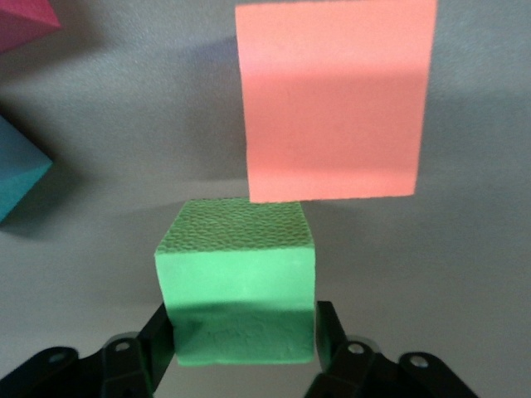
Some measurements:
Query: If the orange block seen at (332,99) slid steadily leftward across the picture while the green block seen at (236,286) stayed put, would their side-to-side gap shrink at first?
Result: yes
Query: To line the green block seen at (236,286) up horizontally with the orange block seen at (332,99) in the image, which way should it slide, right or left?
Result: right
